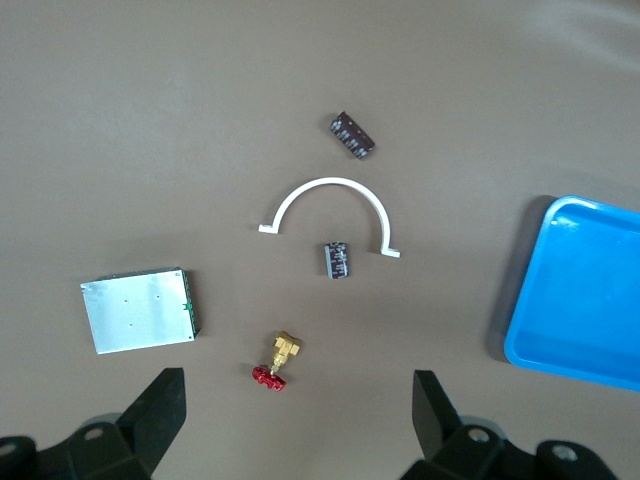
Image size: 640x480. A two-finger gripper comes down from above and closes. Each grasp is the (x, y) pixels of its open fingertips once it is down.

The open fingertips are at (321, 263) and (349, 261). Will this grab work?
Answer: Yes

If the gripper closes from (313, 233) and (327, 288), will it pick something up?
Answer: No

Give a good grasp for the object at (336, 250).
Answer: [[318, 260], [352, 256]]

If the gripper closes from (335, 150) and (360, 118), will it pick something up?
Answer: Yes

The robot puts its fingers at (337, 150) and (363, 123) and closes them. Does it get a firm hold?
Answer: Yes

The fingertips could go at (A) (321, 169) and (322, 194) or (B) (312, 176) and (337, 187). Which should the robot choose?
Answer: A

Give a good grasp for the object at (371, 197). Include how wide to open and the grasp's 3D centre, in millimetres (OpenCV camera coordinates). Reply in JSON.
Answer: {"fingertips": [[339, 192], [343, 171]], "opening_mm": 29, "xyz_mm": [25, -86, 539]}

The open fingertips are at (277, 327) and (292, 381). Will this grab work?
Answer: Yes

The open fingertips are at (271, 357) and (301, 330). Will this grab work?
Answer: No

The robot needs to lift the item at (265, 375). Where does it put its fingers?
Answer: [[266, 351], [291, 363]]

